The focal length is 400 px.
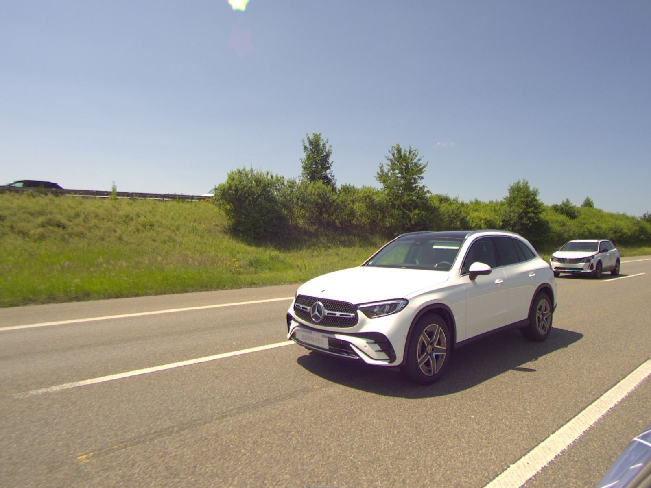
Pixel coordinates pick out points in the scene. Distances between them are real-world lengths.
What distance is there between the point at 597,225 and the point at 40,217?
67.4 m

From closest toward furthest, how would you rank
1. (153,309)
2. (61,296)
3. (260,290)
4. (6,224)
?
(153,309) < (61,296) < (260,290) < (6,224)

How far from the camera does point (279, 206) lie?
26036 mm

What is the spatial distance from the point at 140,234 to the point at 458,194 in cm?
3452

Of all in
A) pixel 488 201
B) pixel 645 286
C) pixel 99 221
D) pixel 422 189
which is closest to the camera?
pixel 645 286

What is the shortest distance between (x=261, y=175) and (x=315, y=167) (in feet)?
21.3

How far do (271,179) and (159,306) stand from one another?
1685cm

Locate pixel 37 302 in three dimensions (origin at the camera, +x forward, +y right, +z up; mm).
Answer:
(9858, -7053, -1378)

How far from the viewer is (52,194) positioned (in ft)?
70.8

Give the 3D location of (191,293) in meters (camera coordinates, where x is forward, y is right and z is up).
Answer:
(11.62, -3.86, -1.35)

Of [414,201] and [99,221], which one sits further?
[414,201]

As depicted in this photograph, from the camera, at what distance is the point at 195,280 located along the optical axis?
12.8m

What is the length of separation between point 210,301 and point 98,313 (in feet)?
8.25

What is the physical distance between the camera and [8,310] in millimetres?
8597

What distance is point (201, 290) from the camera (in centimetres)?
1241

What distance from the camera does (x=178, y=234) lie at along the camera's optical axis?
21.6 m

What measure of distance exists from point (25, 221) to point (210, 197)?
12009 mm

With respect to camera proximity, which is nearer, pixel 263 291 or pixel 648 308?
pixel 648 308

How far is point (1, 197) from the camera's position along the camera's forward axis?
64.3 ft

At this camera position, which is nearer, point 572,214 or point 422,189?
point 422,189

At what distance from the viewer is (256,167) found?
2445cm

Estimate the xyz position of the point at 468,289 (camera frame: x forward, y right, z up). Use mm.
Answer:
(4692, 1646, -503)

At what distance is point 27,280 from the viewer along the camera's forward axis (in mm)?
11320
